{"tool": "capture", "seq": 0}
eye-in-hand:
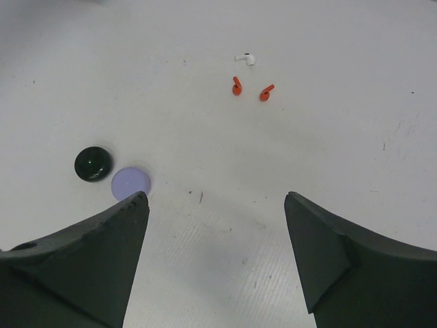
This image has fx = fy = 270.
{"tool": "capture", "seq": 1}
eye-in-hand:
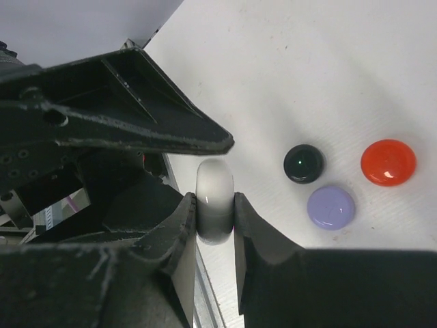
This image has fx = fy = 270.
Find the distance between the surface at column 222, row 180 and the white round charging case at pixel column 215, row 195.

9 mm.

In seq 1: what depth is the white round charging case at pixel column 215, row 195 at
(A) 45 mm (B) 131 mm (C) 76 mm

B

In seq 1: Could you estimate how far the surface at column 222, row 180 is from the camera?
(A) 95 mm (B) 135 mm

B

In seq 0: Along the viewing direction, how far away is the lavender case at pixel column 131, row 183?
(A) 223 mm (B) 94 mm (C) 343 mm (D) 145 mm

C

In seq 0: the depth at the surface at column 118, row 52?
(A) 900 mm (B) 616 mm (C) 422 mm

C

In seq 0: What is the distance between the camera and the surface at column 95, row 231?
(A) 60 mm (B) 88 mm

B

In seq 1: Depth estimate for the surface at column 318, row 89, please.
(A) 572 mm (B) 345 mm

B

